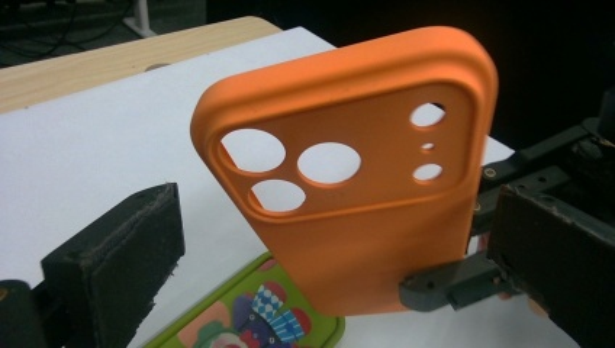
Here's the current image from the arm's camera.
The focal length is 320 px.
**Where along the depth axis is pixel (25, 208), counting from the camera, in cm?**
21.3 centimetres

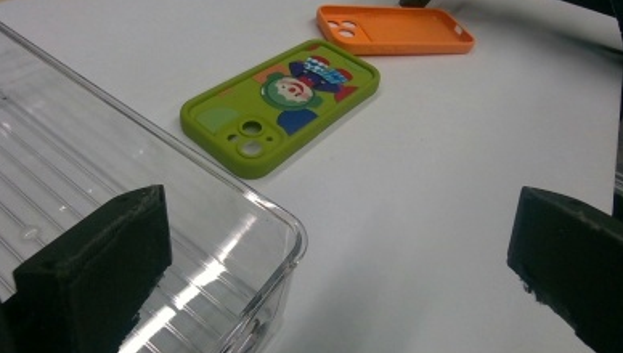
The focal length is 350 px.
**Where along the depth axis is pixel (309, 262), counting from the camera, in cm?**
18.4 centimetres

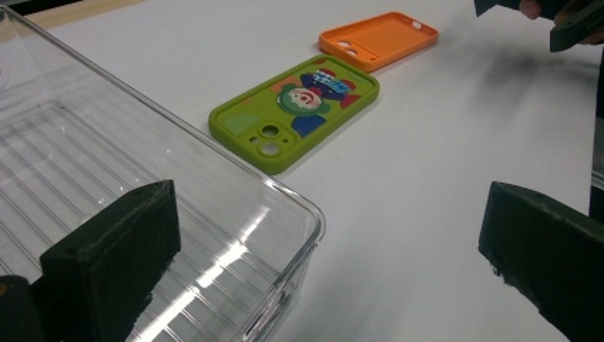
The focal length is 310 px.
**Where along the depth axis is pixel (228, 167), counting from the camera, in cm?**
14.2 centimetres

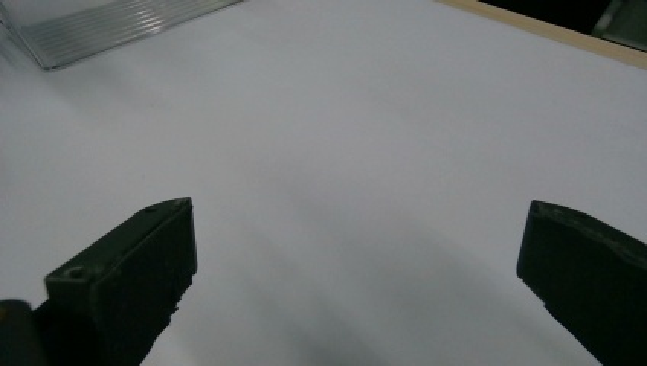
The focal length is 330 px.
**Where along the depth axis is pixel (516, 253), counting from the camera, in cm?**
17.4 centimetres

